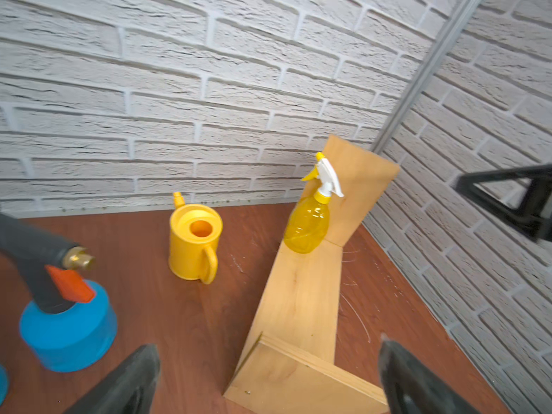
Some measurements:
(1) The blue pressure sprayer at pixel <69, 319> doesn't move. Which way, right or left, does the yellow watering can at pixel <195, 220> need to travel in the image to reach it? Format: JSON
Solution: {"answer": "left"}
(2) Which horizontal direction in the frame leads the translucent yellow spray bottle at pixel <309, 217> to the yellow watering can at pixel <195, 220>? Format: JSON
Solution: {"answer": "left"}
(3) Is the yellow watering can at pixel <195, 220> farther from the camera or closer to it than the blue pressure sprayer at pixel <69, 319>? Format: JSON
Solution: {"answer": "farther"}
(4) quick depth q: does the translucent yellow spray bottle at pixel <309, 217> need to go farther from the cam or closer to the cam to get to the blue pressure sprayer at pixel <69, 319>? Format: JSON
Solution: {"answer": "closer"}
